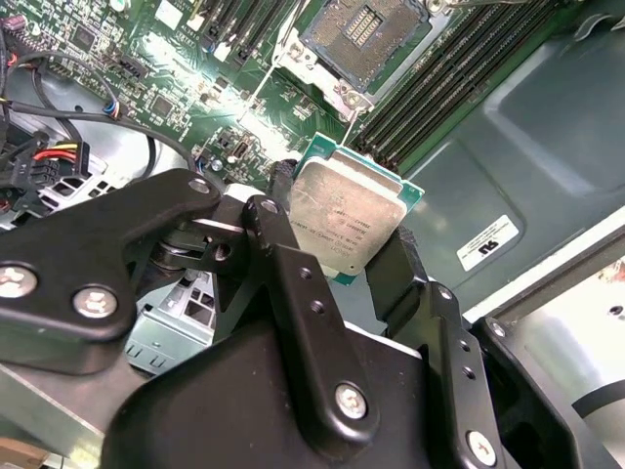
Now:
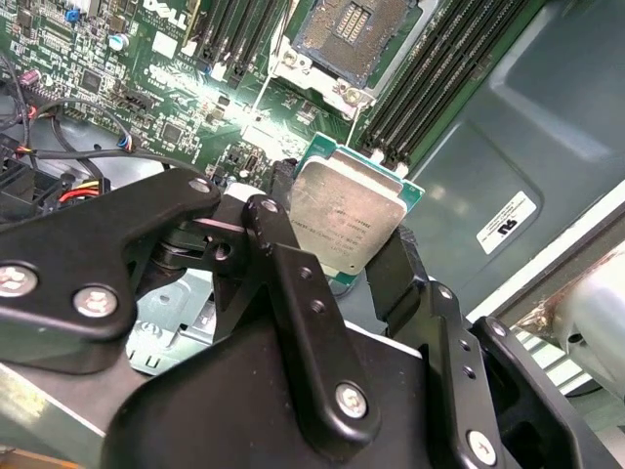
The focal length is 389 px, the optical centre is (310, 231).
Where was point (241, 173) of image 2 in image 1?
[229, 159]
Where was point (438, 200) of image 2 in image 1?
[421, 214]
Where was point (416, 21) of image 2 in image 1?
[424, 35]
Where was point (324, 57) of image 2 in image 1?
[330, 55]
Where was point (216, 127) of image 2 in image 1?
[209, 108]
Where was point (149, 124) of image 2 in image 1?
[140, 94]
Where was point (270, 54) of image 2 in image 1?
[277, 43]
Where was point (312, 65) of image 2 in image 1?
[317, 62]
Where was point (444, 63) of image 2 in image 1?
[445, 82]
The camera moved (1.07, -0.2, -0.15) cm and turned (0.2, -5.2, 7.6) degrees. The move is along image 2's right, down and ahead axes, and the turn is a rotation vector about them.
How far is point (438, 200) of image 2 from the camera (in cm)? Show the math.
Match in image 1: (421, 214)
Lens distortion: small
Without the rotation = (421, 214) rotated by (-0.2, 5.2, -7.6) degrees = (457, 198)
Disparity in x = 457 - 438 = 19 px
Pixels from centre = 457 - 310 = 147 px
Depth = (focal length · move right - pixels from centre · move ahead) / disparity = (389 · 1.07 - 147 · (-0.15)) / 19 = (416.23 - (-22.05)) / 19 = 438.28 / 19 = 23.1 cm
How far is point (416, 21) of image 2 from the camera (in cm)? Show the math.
Match in image 1: (424, 35)
Lens distortion: small
Without the rotation = (424, 35) rotated by (-0.2, 5.2, -7.6) degrees = (435, 15)
Disparity in x = 435 - 416 = 19 px
Pixels from centre = 435 - 310 = 125 px
Depth = (focal length · move right - pixels from centre · move ahead) / disparity = (389 · 1.07 - 125 · (-0.15)) / 19 = (416.23 - (-18.75)) / 19 = 434.98 / 19 = 22.9 cm
